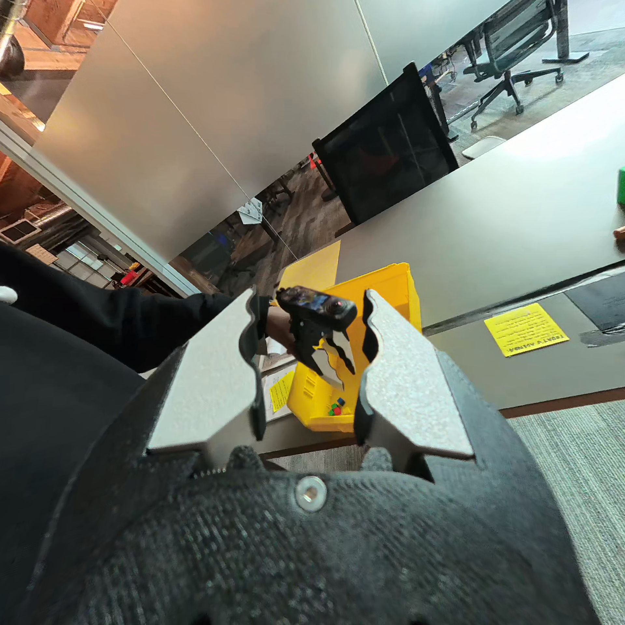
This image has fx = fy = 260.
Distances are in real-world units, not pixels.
Pixel x=62, y=120 lies at a distance from pixel x=132, y=172 of about 1.2ft.
Pixel x=14, y=83 lies at a distance from pixel x=12, y=389 of about 14.6ft.
Pixel x=521, y=34 lies at a distance from pixel x=570, y=38 of about 4.0ft.
Seen from the camera, pixel x=12, y=389 lies at a depth of 0.6ft.
The z-distance from the camera to pixel x=315, y=216 is 12.0ft.
The distance from the camera to pixel x=62, y=120 is 4.7ft.
The distance from the camera to pixel x=521, y=34 is 6.8ft.
The depth of pixel x=570, y=38 is 8.6ft.
